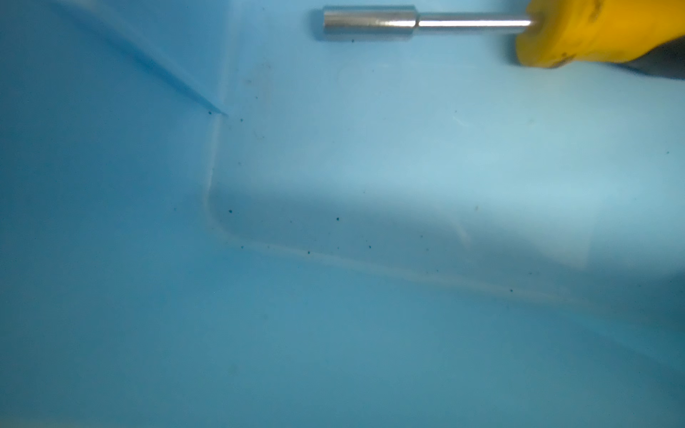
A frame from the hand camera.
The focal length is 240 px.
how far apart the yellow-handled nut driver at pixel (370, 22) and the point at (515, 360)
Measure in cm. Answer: ~10.5 cm
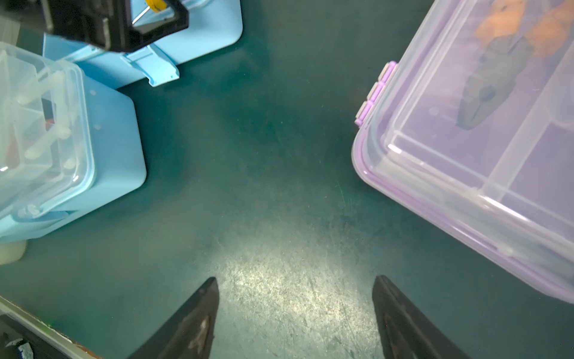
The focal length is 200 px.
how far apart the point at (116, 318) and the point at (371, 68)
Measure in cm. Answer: ~46.0 cm
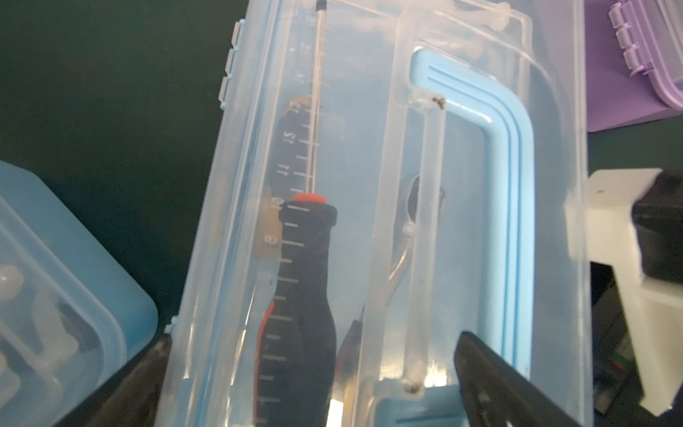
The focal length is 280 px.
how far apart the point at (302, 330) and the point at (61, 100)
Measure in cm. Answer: ~22.1 cm
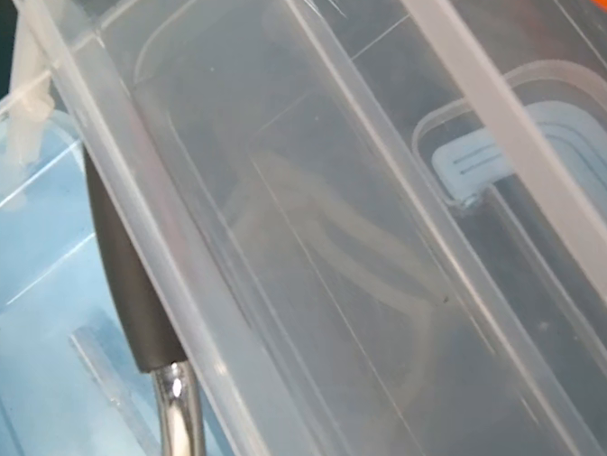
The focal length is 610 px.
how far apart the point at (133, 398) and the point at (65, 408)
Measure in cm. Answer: ~3.1 cm
